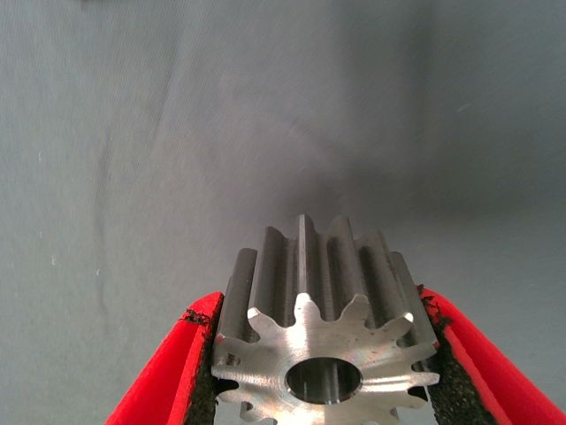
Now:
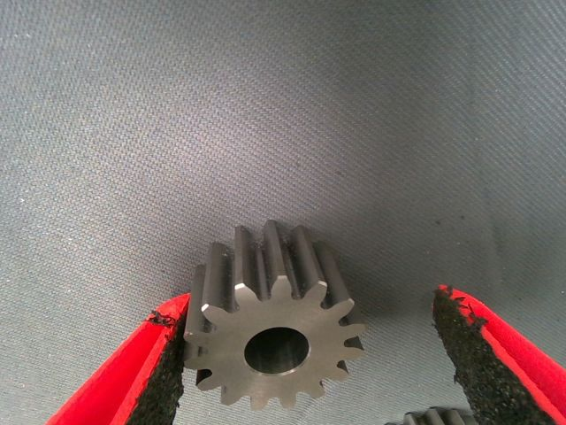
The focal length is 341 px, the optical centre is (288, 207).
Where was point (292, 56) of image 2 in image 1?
out of view
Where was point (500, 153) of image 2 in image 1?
out of view
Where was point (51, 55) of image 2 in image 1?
out of view
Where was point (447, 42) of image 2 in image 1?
out of view
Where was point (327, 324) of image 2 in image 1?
moved
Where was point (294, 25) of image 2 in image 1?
out of view
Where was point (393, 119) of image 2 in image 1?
out of view
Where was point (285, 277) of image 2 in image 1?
moved
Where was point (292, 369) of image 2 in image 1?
moved
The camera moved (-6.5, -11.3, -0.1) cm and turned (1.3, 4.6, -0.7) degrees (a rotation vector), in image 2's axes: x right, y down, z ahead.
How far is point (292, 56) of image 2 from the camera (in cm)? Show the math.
Match in image 1: out of view, so can't triangulate
Depth ≈ 7.2 cm
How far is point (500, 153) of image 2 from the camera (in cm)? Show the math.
Match in image 1: out of view, so can't triangulate
Depth ≈ 9.0 cm
